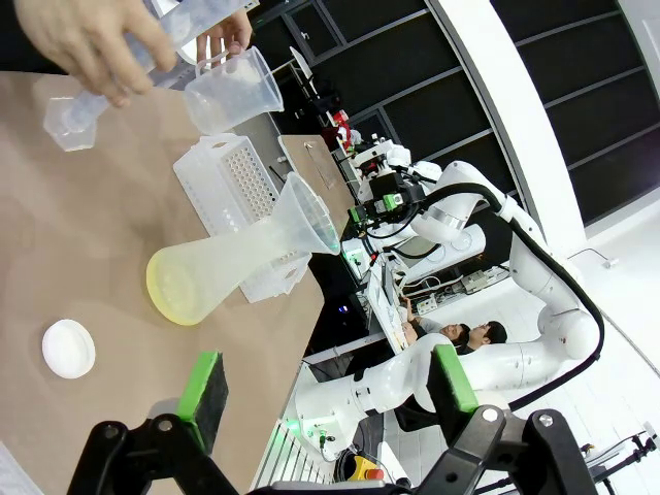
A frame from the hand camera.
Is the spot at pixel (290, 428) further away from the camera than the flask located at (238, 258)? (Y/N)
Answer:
Y
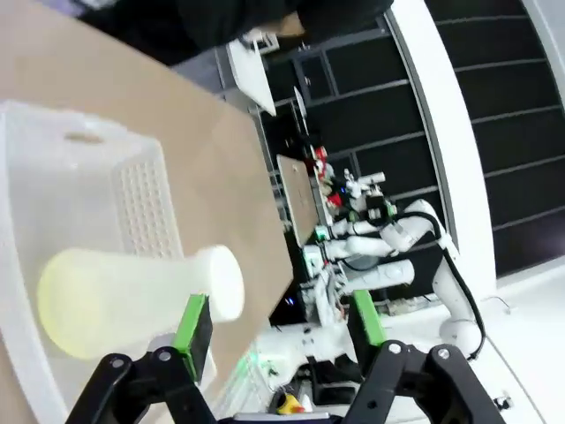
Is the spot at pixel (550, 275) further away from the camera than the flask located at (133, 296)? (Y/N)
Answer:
Y
